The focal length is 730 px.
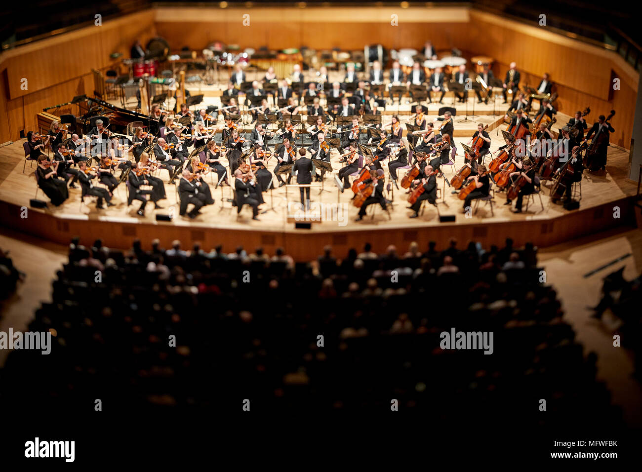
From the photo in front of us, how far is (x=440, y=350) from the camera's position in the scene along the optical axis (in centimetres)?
921

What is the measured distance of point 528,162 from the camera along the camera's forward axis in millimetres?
13461

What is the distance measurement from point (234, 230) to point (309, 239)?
1.30 m

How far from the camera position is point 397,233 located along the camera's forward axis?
41.3ft

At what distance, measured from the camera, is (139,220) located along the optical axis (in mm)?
12828

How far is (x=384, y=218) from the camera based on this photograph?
1309 cm

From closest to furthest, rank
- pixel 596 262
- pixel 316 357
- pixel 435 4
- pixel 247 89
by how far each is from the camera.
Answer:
pixel 316 357 < pixel 596 262 < pixel 247 89 < pixel 435 4

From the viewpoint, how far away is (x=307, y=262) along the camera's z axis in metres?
11.0

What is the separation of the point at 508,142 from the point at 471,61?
9.82m

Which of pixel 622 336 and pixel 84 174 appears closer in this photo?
pixel 622 336

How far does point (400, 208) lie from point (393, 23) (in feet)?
38.7

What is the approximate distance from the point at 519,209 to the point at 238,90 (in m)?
8.17

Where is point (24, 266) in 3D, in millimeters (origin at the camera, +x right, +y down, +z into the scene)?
(-5011, 522, 12398)

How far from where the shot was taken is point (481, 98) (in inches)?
784

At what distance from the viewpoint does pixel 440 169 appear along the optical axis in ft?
46.3

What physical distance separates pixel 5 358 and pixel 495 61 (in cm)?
1715

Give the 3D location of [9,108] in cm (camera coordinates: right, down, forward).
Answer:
(-719, -294, 1691)

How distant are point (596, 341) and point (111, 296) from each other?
6872mm

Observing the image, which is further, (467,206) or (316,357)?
(467,206)

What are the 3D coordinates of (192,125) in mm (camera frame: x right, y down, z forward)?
(-2814, -2423, 16109)

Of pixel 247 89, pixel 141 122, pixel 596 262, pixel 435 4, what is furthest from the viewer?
pixel 435 4

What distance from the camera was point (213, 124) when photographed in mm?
17359

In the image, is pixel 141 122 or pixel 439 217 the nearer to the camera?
pixel 439 217
